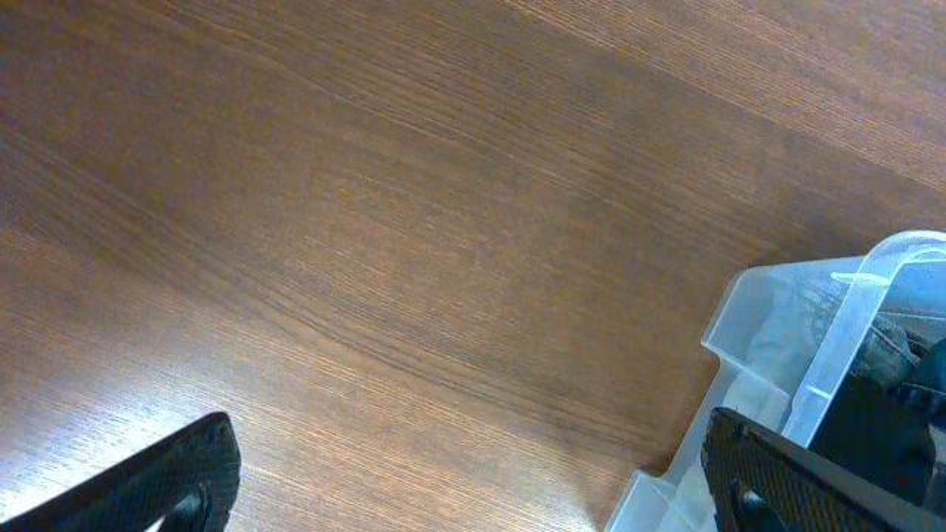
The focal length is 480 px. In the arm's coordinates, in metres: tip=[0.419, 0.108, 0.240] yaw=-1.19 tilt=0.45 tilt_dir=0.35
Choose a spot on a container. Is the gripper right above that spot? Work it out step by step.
Container: pixel (800, 309)
Where the gripper would land: (466, 311)
Gap right in the image ~ 0.195 m
Gap up in the image ~ 0.010 m
Image right, in the arm's axes = (cos(yaw), sin(yaw)) = (cos(-1.19), sin(-1.19)) = (0.372, -0.928)
Image up, in the arm's axes = (-sin(yaw), cos(yaw)) = (0.928, 0.372)
Move = gap right * image right + gap up * image up = 0.195 * (0.372, -0.928) + 0.010 * (0.928, 0.372) = (0.082, -0.177) m
New position = tip + move = (0.419, 0.108) + (0.082, -0.177) = (0.501, -0.069) m
Length of the move = sqrt(0.082**2 + (-0.177)**2) = 0.195 m
Lined up (within 0.02 m)? 0.195 >= 0.02, so no
